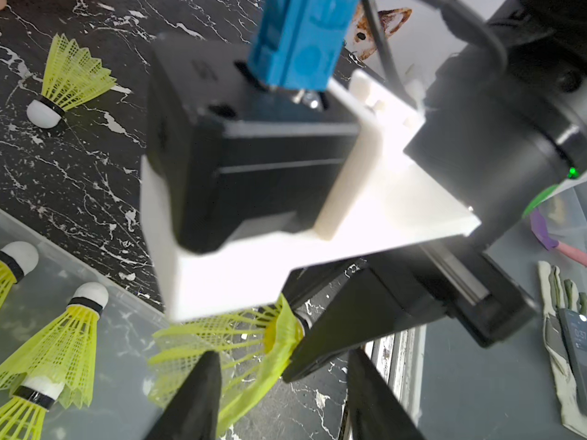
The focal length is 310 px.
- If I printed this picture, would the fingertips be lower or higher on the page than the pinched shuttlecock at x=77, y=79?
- The fingertips are lower in the picture.
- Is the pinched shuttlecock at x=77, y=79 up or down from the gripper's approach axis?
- Move up.
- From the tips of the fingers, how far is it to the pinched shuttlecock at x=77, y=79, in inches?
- 12.4 in, roughly.
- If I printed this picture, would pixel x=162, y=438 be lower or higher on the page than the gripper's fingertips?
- In the picture, pixel x=162, y=438 appears lower than the gripper's fingertips.
